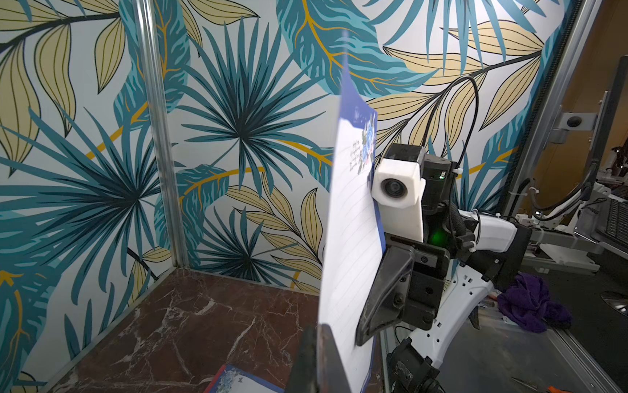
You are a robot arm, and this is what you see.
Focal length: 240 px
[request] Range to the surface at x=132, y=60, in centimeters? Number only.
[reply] 64.8
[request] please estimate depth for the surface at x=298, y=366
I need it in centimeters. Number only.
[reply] 7.2
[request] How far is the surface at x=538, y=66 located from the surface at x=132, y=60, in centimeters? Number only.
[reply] 100.8
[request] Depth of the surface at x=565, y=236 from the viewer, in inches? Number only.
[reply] 25.4
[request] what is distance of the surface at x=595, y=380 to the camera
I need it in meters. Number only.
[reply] 0.619
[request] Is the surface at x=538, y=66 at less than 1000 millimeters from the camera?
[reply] Yes
